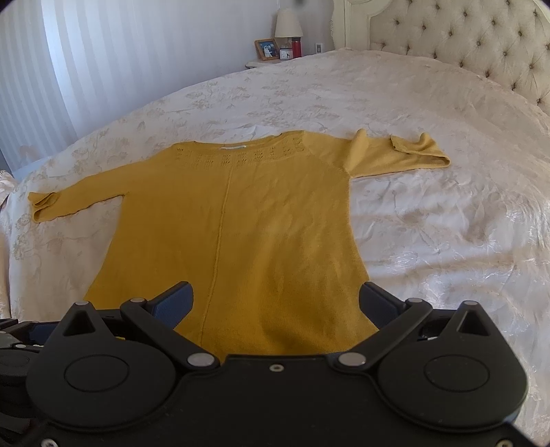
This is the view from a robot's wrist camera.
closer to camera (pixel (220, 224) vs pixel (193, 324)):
Pixel (193, 324).
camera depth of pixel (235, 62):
154.8 centimeters.
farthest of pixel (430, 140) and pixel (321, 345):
Pixel (430, 140).
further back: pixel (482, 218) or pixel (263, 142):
Pixel (263, 142).
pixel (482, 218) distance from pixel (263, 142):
45.2 centimeters.
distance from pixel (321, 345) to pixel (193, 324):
13.5 centimeters.
